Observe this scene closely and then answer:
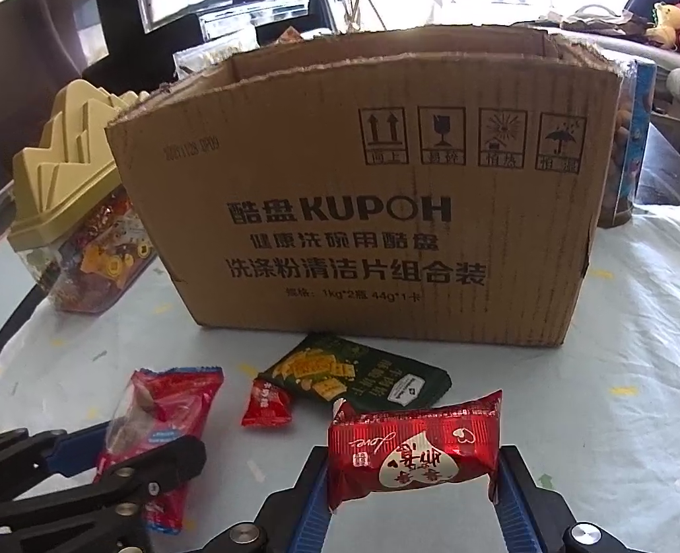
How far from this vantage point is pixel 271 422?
187 millimetres

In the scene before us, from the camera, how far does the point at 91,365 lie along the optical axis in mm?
267

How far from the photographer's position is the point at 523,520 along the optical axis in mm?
67

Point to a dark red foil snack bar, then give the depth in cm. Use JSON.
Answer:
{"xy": [415, 453], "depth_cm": 9.3}

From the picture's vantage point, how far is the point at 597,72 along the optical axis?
103mm

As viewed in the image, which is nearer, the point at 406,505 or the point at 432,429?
the point at 432,429

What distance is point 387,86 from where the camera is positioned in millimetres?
130

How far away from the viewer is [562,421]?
0.526 ft

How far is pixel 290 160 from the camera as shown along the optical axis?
0.16m

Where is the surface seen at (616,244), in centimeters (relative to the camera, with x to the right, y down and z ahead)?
(20.1, -3.2, 25.1)

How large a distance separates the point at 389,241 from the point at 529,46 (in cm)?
17.1

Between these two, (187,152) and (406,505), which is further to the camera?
(187,152)

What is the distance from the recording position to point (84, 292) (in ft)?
1.00

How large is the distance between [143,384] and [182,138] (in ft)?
0.37

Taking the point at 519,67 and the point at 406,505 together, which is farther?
the point at 406,505

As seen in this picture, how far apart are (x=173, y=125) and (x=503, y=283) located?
0.542ft

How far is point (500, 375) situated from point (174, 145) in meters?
0.19

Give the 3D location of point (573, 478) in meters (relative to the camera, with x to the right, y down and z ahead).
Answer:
(0.099, 0.085, 0.137)
